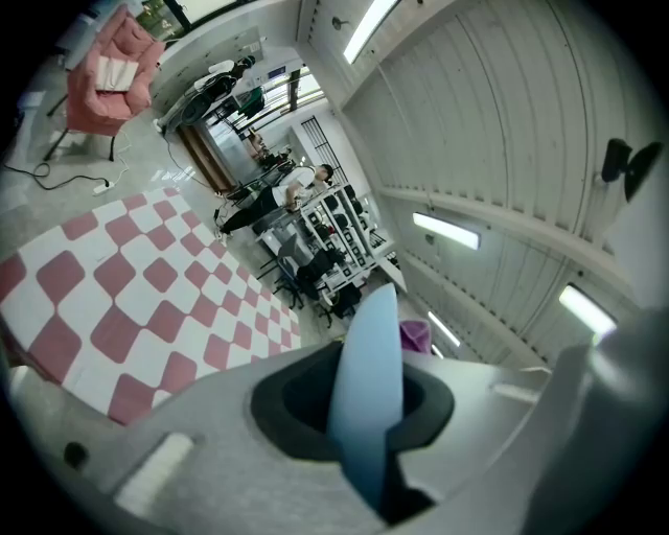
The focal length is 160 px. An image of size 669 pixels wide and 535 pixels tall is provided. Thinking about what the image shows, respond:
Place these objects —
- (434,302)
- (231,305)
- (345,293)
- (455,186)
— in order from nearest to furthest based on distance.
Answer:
1. (231,305)
2. (455,186)
3. (345,293)
4. (434,302)

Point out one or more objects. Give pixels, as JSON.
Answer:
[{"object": "blue plate", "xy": [369, 351]}]

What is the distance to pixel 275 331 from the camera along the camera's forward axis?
56.2 centimetres

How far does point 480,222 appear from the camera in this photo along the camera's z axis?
1.63 meters

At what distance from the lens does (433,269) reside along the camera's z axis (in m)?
3.45

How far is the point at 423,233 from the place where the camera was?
3.06 meters

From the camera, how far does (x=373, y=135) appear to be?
8.005ft

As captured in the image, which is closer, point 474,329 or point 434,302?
point 474,329

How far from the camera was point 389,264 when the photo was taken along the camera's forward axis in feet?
16.63

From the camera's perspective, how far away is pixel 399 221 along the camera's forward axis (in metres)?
3.69

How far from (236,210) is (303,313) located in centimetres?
218.2

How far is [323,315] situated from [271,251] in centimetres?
175.8

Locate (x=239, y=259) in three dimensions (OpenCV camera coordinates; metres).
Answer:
(-1.350, -0.075, 1.851)

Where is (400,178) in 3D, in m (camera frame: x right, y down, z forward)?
(1.080, -1.640, 2.649)

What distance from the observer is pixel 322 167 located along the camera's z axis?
1819 millimetres

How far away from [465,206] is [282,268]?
7.927ft

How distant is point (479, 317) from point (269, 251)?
13.635 ft

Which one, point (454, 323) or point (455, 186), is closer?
point (455, 186)
